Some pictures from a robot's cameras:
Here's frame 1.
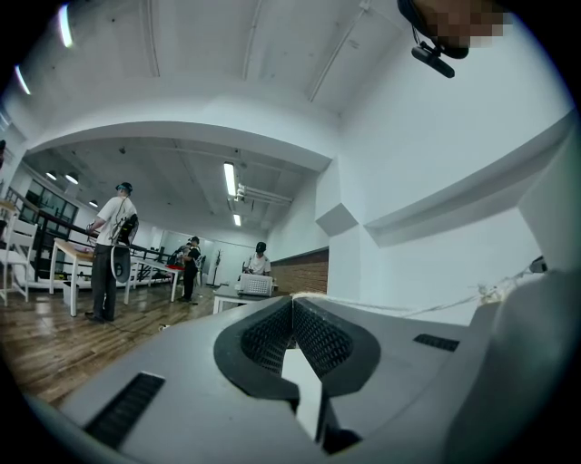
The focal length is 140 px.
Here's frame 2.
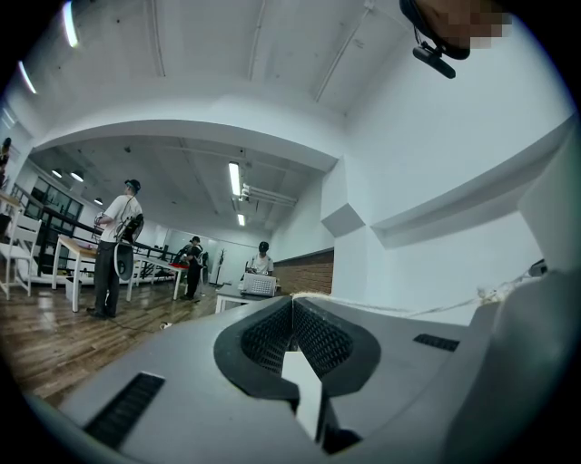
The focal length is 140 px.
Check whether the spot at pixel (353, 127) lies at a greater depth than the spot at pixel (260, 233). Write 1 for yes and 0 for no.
0
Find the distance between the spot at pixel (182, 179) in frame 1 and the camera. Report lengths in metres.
It's roughly 3.97m from the lens.
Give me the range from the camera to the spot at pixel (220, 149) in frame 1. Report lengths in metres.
Maybe 2.72m.
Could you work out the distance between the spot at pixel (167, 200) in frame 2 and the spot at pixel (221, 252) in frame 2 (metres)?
The distance is about 3.71m.
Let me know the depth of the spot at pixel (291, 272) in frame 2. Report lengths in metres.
The camera is 3.15m from the spot at pixel (291, 272) in frame 2.
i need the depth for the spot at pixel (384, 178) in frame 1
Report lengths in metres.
The depth is 0.82m.
